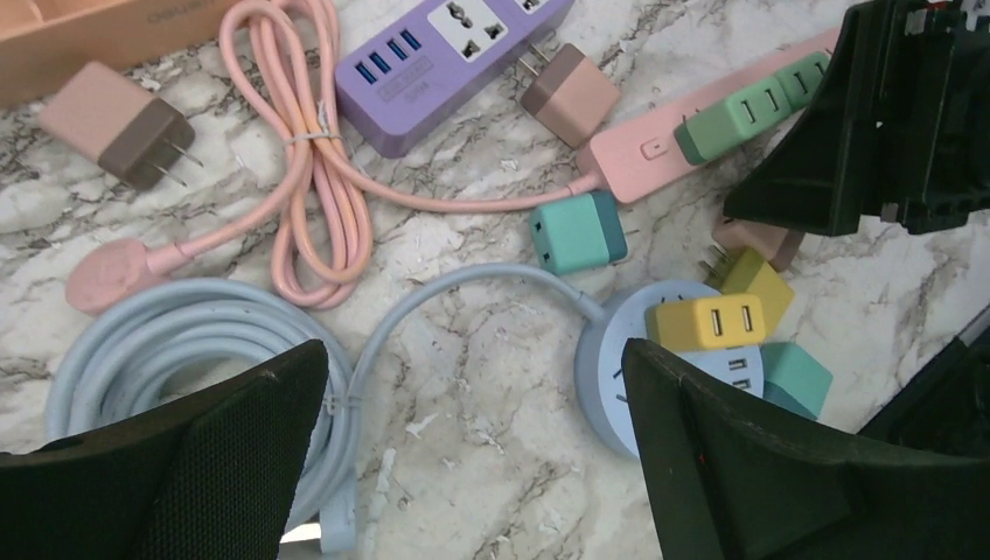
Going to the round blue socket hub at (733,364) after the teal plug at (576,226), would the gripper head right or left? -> right
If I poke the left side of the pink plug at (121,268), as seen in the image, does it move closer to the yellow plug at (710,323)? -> yes
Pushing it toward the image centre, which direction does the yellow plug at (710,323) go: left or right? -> left
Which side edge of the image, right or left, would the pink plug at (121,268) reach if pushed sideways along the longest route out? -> right
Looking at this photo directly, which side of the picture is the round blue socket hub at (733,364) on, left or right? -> right
